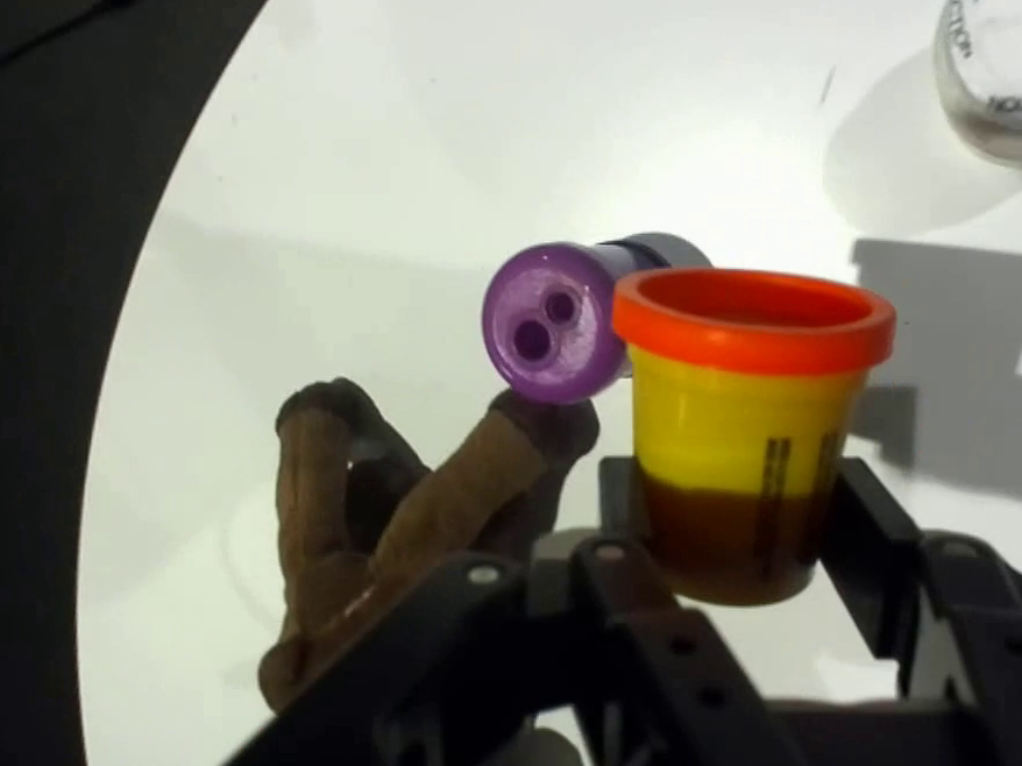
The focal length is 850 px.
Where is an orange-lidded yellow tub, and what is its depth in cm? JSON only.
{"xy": [746, 419], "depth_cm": 14.0}
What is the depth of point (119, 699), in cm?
44.2
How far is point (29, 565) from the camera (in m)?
1.726
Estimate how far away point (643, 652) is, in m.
0.095
